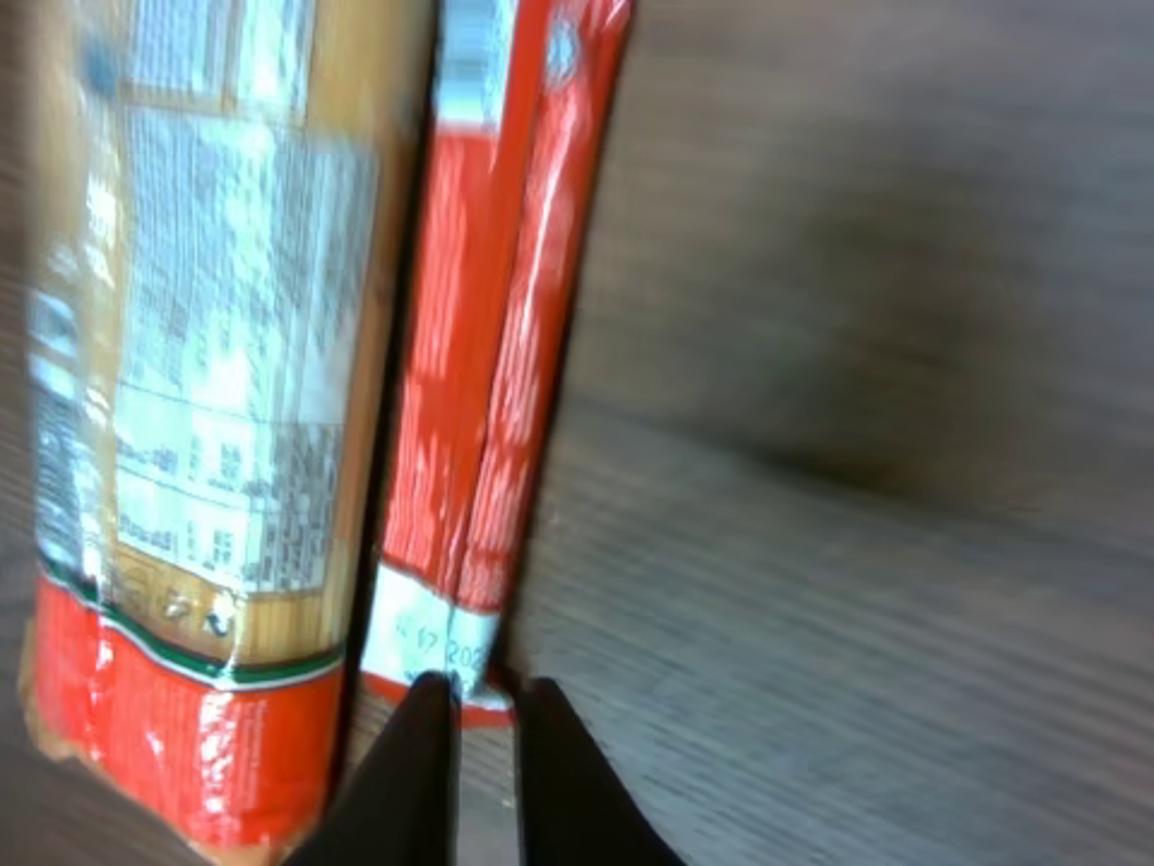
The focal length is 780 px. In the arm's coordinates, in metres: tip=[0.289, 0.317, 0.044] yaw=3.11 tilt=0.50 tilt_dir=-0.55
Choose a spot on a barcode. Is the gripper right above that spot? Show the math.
Barcode: at (460, 95)
Going straight down, the gripper lands at: (618, 574)
Offset right in the image ≈ -0.025 m
Offset up in the image ≈ 0.081 m
Image right, in the arm's axes = (cos(yaw), sin(yaw)) = (cos(3.11), sin(3.11)) = (-1.000, 0.032)
Image up, in the arm's axes = (-sin(yaw), cos(yaw)) = (-0.032, -1.000)
Move = offset right × image right + offset up × image up = -0.025 × (-1.000, 0.032) + 0.081 × (-0.032, -1.000) = (0.022, -0.082) m
Target = tip + move = (0.289, 0.317) + (0.022, -0.082) = (0.311, 0.235) m
Distance to move = √(0.022² + (-0.082)²) = 0.085 m
Lined up (within 0.02 m)? 0.085 ≥ 0.02, so no
